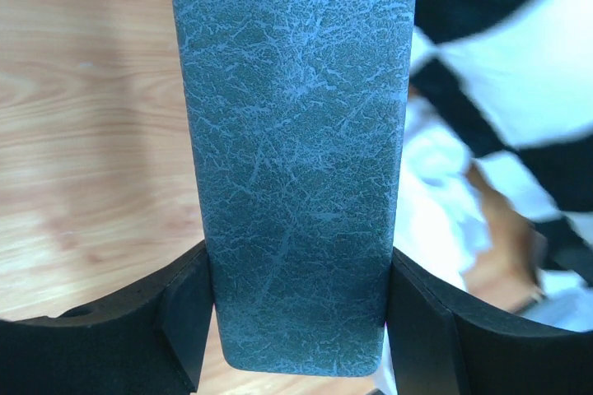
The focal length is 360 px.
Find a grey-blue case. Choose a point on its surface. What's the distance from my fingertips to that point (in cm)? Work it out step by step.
Where the fingertips would meet: at (301, 245), depth ≈ 14.9 cm
Grey-blue case: at (296, 65), depth ≈ 9.5 cm
Ahead = object depth - fingertip depth = 9.5 - 14.9 = -5.4 cm
Right of the fingertips ≈ -0.1 cm
Down from the fingertips ≈ -5.5 cm
Straight-line distance = √(ahead² + right² + down²) = √((-5.4)² + (-0.1)² + (-5.5)²) = 7.7 cm
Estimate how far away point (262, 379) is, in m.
0.363
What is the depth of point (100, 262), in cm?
26.8
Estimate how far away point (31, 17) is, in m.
0.225
